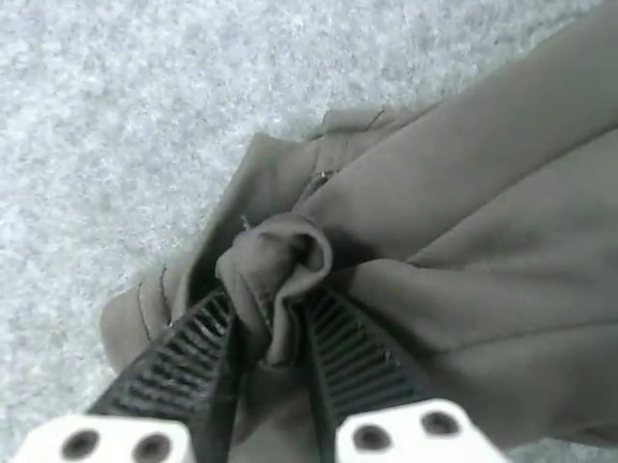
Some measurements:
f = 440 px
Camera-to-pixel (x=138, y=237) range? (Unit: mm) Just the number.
135

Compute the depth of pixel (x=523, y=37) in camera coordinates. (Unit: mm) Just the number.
129

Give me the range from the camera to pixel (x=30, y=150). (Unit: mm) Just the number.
136

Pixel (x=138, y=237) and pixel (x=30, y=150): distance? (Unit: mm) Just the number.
43

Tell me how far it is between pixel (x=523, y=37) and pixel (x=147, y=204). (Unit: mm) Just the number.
123

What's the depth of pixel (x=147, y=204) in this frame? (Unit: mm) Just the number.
134

